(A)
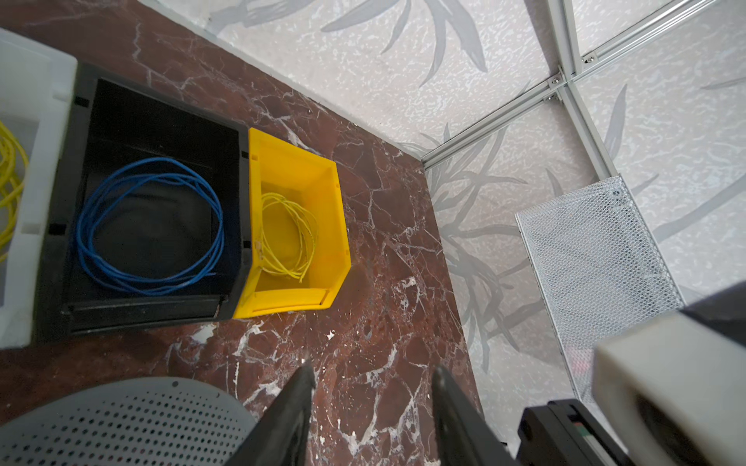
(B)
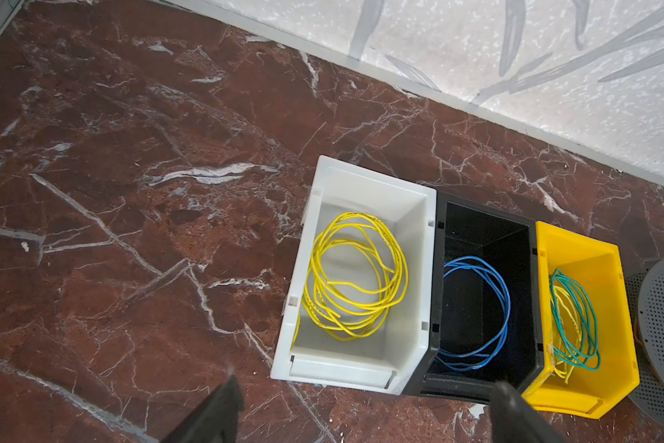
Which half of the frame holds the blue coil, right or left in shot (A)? left
